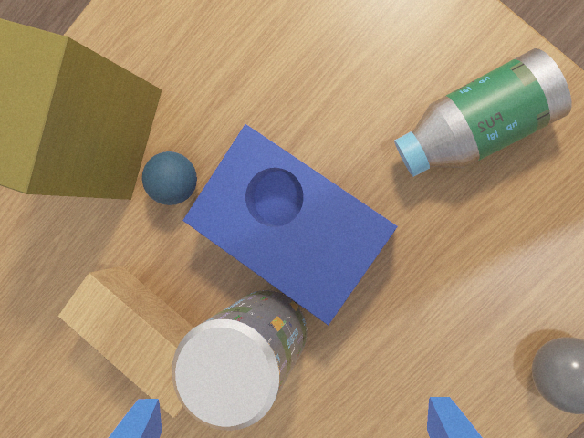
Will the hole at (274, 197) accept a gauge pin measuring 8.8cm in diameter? Nope
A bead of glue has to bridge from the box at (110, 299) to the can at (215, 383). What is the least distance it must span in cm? ~0.8cm
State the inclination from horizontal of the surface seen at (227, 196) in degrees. ~0°
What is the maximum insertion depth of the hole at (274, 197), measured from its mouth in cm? ~2.6cm
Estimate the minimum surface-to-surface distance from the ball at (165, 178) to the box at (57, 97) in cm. ~1.6cm
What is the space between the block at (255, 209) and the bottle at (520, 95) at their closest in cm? ~3.6cm
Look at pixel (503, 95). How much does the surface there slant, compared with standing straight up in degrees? ~79°
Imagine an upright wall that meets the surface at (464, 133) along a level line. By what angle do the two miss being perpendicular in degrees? ~13°
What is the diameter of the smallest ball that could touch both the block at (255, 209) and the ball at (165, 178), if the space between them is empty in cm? ~1.5cm
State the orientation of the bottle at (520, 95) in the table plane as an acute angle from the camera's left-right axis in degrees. ~27°
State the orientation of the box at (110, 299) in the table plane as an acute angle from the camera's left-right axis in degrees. ~38°
